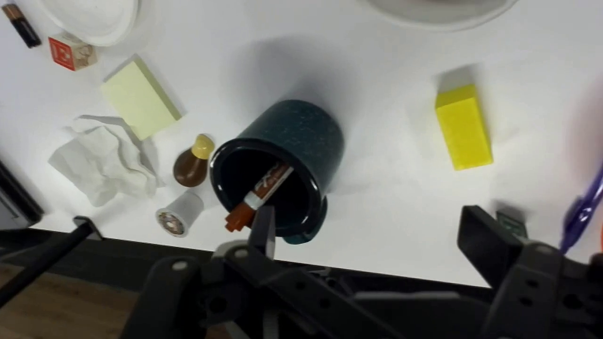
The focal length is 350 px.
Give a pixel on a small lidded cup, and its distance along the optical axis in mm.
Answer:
(182, 212), 444 mm

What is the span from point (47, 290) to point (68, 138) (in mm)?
2524

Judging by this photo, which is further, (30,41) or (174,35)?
(30,41)

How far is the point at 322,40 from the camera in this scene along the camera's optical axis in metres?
0.293

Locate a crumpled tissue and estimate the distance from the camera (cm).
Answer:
[101, 162], 48.4 cm

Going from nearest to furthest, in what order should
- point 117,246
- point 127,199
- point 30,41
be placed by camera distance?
point 30,41 → point 127,199 → point 117,246

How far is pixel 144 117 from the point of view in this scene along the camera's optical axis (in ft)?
1.341

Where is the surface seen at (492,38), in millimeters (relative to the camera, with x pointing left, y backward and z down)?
(-136, -250, -97)

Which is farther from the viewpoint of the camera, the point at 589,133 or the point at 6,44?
the point at 6,44

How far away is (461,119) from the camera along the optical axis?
0.859 feet

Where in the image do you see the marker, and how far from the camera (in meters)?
[269, 185], 0.305 meters

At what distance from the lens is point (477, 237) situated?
0.136 meters

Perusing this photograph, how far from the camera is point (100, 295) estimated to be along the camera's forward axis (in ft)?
7.615

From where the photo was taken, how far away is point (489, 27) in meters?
0.247

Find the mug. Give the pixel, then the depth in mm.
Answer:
(306, 132), 290 mm

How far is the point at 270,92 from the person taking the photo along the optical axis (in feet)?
1.119

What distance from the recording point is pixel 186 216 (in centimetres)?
44.6

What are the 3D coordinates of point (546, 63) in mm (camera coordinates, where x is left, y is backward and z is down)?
(-173, -247, -77)

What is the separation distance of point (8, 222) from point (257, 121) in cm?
62.6

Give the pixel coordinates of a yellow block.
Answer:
[464,131]

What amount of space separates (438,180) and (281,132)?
0.160m

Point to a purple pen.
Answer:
[582,213]

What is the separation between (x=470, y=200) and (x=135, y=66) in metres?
0.372
